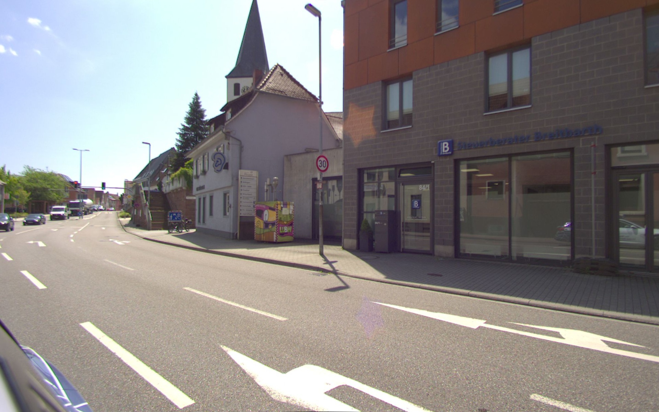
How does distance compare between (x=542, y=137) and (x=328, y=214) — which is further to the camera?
(x=328, y=214)

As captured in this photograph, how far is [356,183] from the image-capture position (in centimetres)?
1277

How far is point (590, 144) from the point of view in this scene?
8.24 metres

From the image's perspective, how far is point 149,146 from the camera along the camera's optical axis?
33.1 m

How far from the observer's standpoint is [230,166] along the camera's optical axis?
58.4 feet

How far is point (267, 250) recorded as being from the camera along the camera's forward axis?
12.9 meters

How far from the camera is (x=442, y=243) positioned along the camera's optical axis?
10579 mm

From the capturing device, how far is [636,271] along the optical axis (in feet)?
25.5

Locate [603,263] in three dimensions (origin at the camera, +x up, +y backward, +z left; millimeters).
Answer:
(-1279, -7729, -6294)

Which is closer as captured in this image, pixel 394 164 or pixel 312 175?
pixel 394 164

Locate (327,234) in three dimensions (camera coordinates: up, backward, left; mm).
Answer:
(-1664, -19562, -191)

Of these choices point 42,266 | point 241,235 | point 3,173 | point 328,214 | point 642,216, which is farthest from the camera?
point 3,173

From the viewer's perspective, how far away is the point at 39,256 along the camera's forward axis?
11361 millimetres

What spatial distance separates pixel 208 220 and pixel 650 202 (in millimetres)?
20890

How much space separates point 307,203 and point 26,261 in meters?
11.2

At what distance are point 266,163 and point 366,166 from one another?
25.1 feet

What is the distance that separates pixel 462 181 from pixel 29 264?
42.1 ft

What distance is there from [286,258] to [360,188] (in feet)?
13.1

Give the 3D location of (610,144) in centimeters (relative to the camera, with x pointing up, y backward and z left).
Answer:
(140, -818, -684)

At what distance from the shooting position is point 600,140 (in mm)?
8014

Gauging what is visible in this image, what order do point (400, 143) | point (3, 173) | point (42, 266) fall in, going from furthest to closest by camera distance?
point (3, 173), point (400, 143), point (42, 266)

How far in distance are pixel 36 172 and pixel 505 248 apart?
99.0 m
